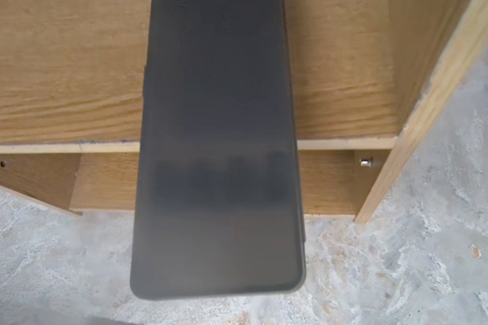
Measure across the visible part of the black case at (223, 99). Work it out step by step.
True span ≈ 7.2 cm
Endpoints: (143, 104), (291, 95)
Span in pixels = √((291 − 143)² + (104 − 95)²) = 148 px
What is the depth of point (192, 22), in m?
0.162
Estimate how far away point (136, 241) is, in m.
0.133
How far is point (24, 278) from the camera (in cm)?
35.8
